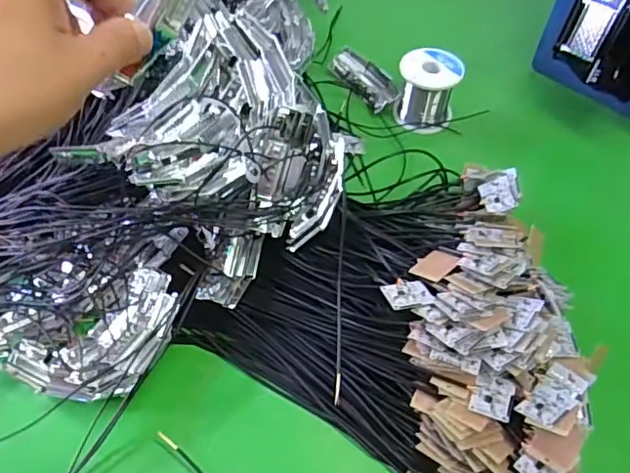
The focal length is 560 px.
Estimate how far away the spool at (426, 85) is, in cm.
58.4
